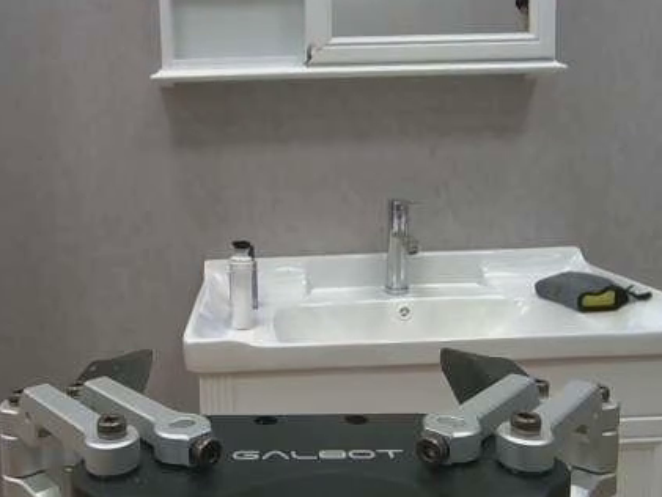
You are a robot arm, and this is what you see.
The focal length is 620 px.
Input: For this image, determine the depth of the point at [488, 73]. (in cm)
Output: 120 cm
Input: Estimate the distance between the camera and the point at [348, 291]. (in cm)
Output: 130 cm
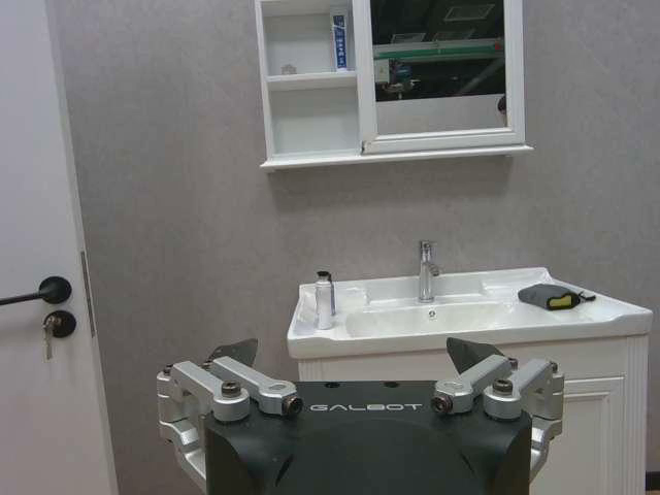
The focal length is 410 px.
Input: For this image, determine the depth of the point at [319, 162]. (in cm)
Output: 116 cm
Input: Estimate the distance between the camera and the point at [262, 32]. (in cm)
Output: 114 cm
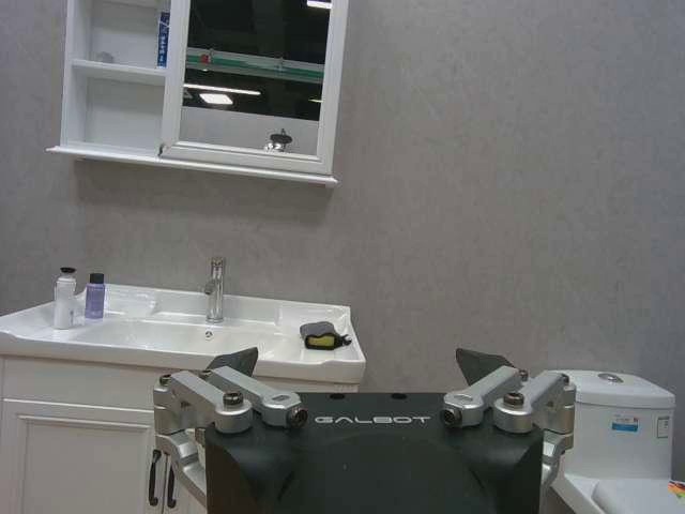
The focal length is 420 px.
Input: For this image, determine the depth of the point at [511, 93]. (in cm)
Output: 127 cm
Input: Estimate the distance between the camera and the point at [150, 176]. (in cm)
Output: 125 cm
